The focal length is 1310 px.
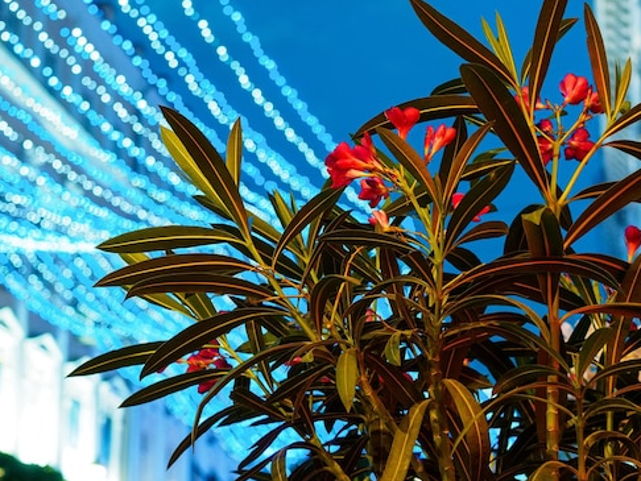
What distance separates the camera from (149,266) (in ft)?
7.23

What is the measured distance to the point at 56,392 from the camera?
2652 centimetres

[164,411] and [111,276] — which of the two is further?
[164,411]

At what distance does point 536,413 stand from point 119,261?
23656 millimetres

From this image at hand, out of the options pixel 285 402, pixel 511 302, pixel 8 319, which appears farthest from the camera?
pixel 8 319

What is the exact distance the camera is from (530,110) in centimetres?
218

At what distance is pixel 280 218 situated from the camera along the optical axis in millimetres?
2589

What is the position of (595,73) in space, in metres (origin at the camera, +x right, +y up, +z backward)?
(0.47, 0.29, -2.26)

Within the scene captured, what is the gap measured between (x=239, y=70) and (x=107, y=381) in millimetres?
16387

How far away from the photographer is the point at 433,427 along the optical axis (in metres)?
2.15

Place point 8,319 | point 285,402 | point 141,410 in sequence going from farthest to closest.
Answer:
point 141,410, point 8,319, point 285,402

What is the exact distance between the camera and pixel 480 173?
239cm

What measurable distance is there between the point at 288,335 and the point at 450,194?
419 mm

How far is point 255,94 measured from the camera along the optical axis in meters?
15.0

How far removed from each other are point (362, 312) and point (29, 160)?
2340 cm

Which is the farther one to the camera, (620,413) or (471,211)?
(620,413)

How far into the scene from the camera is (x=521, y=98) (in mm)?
2148

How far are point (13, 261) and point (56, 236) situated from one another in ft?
15.3

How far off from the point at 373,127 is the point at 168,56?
14.4 meters

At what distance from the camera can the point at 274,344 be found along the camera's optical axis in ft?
7.23

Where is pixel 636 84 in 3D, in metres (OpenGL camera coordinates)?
(6.39, 3.15, -26.53)

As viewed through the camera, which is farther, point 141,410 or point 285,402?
point 141,410

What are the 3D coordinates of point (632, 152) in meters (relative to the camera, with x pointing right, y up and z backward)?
(0.54, 0.15, -2.28)
